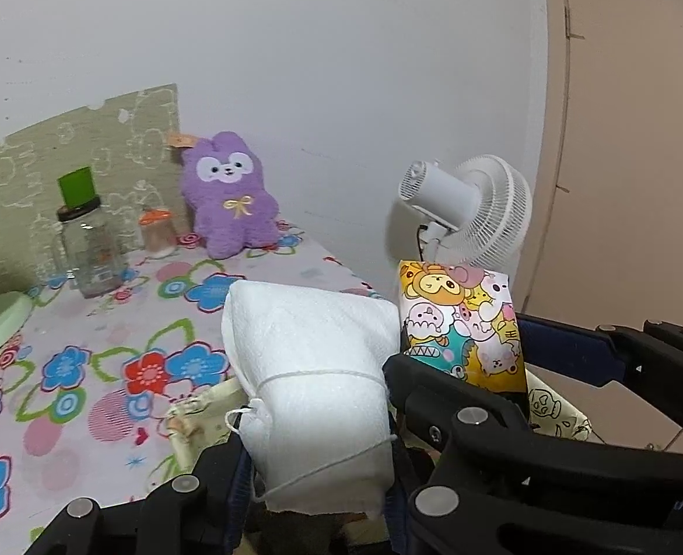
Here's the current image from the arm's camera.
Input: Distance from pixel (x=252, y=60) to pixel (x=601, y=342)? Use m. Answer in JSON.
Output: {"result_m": 0.653}
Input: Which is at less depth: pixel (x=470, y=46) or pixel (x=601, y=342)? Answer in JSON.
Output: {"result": "pixel (x=601, y=342)"}
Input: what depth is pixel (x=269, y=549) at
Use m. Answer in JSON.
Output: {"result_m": 0.143}
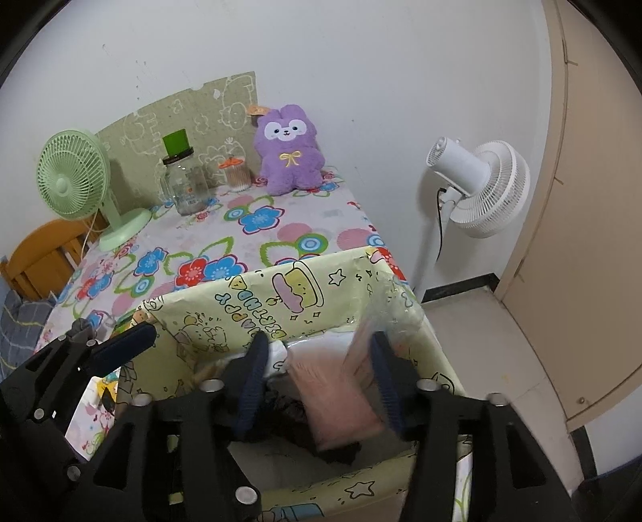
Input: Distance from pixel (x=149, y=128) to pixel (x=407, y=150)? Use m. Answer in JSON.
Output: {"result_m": 0.703}
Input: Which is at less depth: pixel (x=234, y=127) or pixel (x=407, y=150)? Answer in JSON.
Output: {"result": "pixel (x=234, y=127)"}
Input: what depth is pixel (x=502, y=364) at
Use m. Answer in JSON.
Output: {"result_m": 0.836}
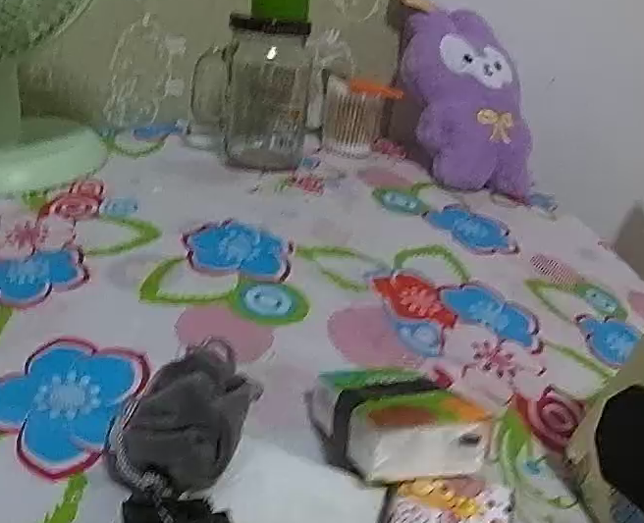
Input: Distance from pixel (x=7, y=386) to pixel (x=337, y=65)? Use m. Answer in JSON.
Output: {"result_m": 0.528}
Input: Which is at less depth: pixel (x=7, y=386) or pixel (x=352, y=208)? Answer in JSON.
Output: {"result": "pixel (x=7, y=386)"}
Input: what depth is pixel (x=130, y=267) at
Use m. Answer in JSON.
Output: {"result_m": 0.365}
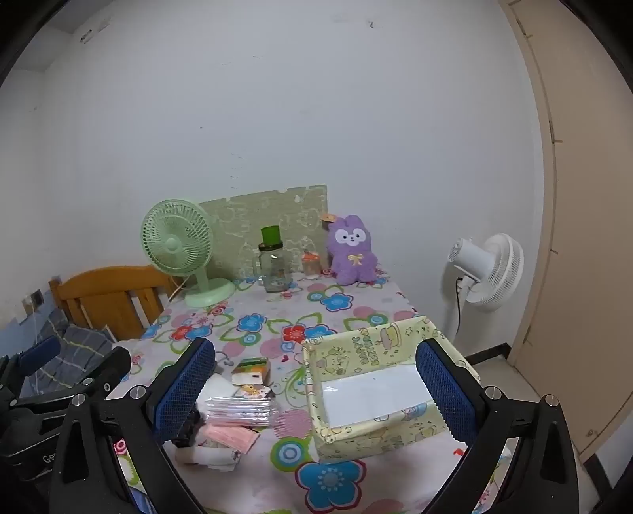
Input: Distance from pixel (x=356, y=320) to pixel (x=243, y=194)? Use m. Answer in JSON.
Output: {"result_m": 0.519}
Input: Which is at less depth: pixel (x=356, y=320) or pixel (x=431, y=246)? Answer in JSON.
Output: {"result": "pixel (x=356, y=320)"}
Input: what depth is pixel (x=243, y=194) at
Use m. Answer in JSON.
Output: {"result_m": 0.731}
